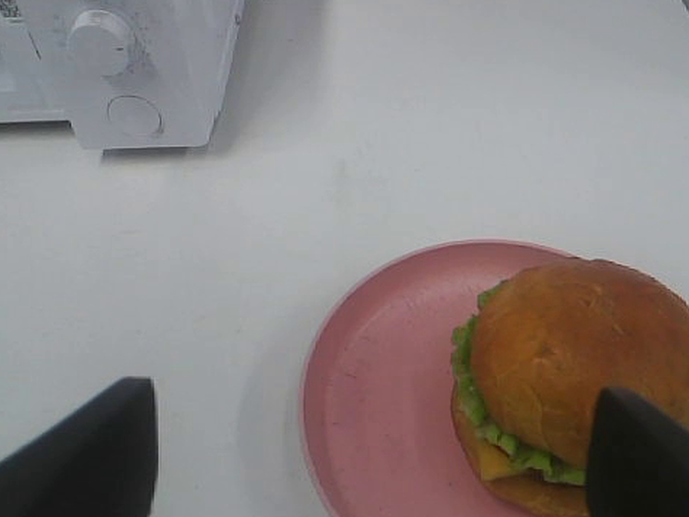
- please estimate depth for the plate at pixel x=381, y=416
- About 0.376 m from the camera.
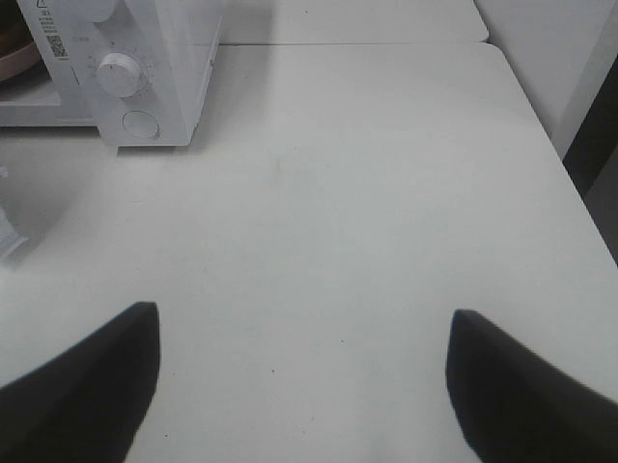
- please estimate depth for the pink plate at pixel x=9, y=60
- About 0.523 m from the camera.
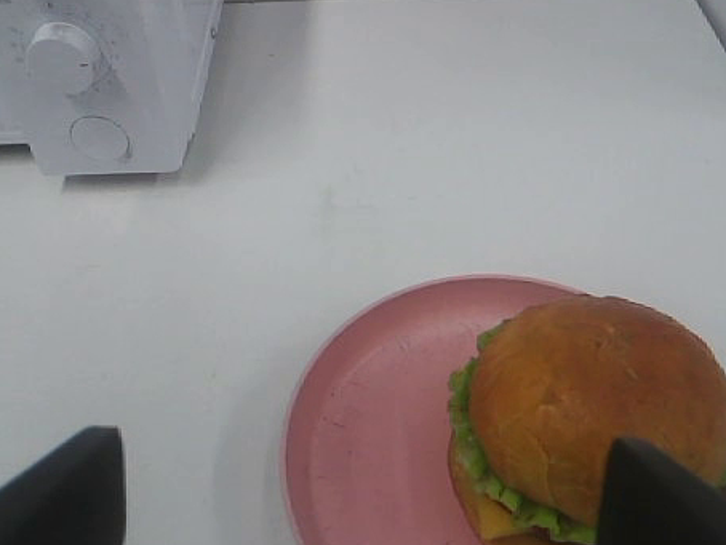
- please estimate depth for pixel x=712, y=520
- About 0.095 m from the camera.
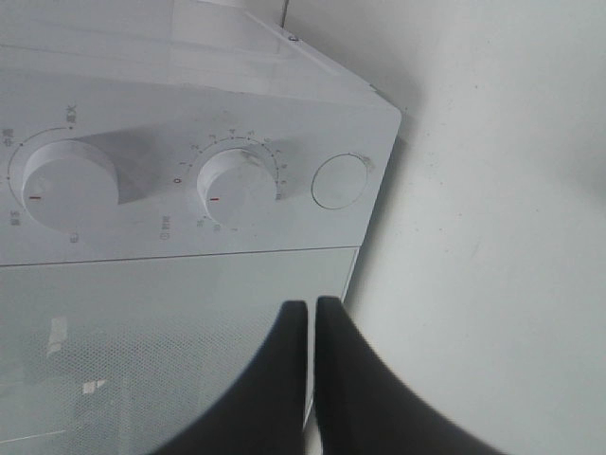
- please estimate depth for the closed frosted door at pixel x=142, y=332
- About 0.274 m from the camera.
